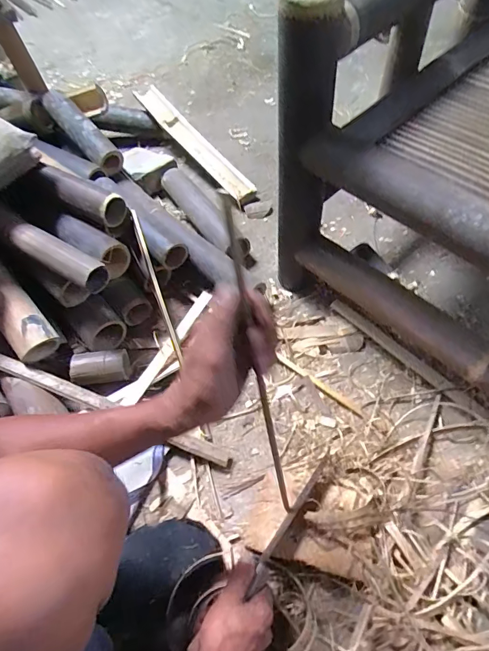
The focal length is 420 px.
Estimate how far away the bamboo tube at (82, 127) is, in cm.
99.2
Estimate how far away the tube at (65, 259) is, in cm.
68.4
